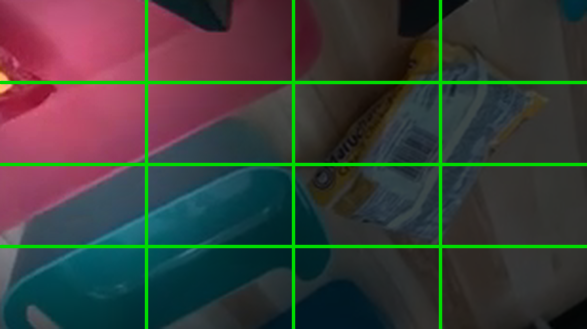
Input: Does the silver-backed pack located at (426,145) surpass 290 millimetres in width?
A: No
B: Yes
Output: A: No
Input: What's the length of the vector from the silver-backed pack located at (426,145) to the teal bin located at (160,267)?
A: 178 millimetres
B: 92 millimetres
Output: A: 178 millimetres
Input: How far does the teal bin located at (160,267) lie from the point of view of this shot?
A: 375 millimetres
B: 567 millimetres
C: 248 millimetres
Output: A: 375 millimetres
